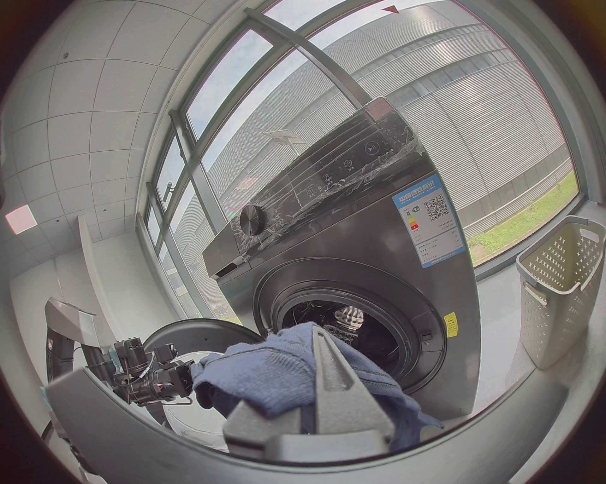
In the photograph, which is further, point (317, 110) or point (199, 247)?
point (199, 247)

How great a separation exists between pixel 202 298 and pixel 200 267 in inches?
23.54

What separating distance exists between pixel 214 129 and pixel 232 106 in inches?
11.29

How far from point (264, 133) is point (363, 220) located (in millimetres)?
1230

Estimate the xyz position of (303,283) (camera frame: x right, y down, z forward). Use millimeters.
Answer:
(0, 80, 310)

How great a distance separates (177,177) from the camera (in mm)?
1648

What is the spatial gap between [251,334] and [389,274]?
14.88 inches

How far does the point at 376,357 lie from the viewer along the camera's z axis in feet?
1.181

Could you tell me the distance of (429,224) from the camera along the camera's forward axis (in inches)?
7.00

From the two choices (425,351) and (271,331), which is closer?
(425,351)

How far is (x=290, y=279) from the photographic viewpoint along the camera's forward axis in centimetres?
32.1

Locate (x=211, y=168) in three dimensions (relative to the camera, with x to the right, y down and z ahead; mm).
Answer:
(-917, -727, 1410)

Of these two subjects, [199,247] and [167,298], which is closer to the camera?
[199,247]

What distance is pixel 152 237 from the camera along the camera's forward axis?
8.340 ft

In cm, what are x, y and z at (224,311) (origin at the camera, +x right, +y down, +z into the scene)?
(-107.9, 95.5, 198.2)

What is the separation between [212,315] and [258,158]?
227.7cm

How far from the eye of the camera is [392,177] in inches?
7.18

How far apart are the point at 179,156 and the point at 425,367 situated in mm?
2508

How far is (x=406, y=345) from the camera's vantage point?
0.241 meters

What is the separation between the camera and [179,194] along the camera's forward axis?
5.644 ft

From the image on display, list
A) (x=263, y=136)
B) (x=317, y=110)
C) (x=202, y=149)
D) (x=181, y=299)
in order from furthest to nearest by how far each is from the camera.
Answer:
(x=181, y=299) → (x=202, y=149) → (x=263, y=136) → (x=317, y=110)

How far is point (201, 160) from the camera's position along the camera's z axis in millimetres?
1451

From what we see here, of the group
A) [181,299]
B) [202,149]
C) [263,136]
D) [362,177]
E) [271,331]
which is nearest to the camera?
[362,177]
